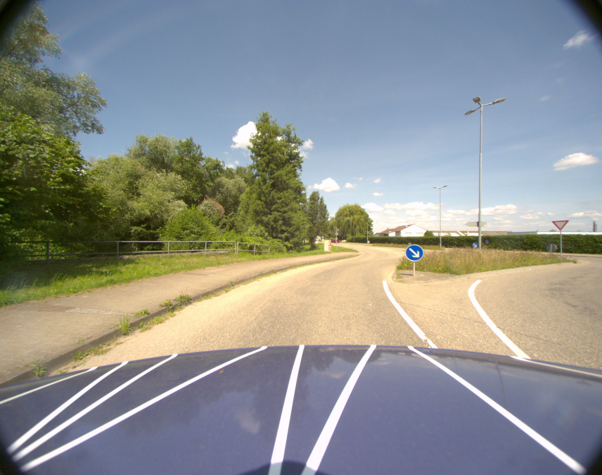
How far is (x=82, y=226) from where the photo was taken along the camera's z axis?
8.11 m

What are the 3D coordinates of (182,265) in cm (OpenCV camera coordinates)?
(-595, 127, 1053)

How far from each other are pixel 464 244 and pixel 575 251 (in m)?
12.9

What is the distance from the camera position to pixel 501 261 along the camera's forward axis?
11.0 m

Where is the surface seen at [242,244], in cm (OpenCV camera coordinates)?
(-475, 34, 1676)

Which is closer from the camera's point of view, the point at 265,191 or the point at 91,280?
the point at 91,280

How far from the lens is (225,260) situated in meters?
13.0

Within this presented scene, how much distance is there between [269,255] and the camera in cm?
1879

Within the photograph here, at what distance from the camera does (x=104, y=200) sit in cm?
830

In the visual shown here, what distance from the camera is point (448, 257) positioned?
10657mm

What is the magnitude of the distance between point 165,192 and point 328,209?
2369 centimetres

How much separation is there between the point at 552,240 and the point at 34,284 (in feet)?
156

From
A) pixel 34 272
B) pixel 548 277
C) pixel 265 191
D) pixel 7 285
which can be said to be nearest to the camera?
pixel 7 285

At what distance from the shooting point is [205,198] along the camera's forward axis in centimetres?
3416

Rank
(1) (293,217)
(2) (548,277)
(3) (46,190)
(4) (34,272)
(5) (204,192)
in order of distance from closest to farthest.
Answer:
(3) (46,190) < (4) (34,272) < (2) (548,277) < (1) (293,217) < (5) (204,192)

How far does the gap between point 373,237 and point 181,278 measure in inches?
2526

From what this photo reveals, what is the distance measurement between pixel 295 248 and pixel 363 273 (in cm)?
1319

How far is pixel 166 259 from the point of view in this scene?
1144cm

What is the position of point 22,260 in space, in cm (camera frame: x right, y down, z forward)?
(-727, 55, 550)

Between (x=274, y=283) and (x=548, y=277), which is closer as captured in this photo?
(x=274, y=283)

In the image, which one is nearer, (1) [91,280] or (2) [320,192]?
(1) [91,280]

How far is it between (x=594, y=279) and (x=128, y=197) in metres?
41.5

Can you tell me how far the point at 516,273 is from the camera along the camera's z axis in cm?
1050
